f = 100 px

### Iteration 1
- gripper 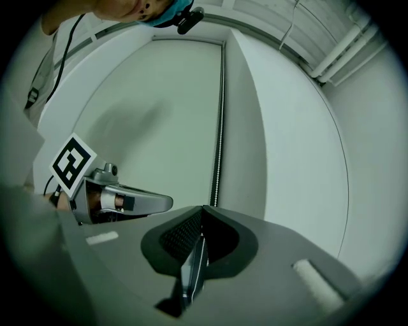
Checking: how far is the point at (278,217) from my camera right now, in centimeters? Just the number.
10.4
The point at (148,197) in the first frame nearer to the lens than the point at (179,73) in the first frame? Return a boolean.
True
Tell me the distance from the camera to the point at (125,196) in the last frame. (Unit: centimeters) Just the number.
10.1

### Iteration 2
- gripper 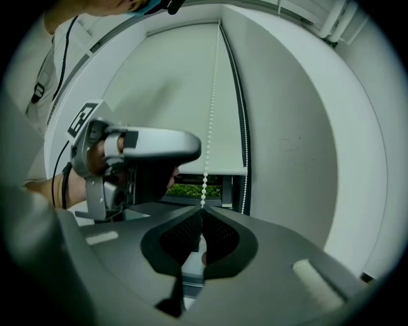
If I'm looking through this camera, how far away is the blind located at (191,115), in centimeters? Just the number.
24.7
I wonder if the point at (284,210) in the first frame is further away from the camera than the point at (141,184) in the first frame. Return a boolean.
False
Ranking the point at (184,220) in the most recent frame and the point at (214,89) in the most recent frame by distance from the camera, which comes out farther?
point at (214,89) in the most recent frame

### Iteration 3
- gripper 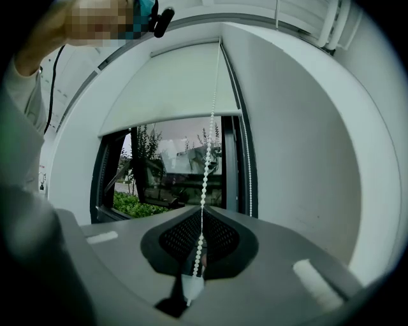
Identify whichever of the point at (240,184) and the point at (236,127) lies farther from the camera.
point at (236,127)

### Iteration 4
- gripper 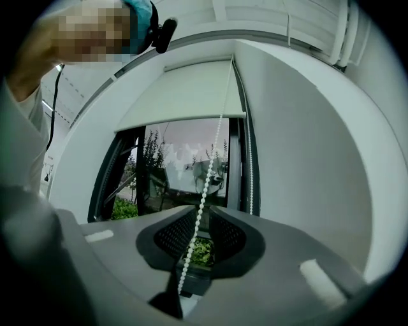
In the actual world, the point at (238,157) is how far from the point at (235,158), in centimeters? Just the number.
1.0
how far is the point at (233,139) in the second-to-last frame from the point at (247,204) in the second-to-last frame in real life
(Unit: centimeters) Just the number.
20.7
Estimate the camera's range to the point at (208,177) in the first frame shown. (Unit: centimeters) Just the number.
29.3
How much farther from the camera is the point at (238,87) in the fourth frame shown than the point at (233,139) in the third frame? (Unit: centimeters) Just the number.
4.9
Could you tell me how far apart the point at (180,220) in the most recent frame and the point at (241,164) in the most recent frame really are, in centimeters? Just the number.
26.6
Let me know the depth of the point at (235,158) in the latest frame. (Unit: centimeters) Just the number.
30.6
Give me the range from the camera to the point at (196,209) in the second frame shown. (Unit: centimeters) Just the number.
9.6
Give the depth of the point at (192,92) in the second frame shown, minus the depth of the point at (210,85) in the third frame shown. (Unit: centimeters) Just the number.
-5.3
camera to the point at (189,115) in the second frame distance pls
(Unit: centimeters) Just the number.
24.7
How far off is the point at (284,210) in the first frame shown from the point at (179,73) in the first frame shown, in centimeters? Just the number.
65.3
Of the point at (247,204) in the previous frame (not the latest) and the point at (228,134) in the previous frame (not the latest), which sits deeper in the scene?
point at (228,134) in the previous frame (not the latest)
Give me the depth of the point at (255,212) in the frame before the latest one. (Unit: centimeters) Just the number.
21.2
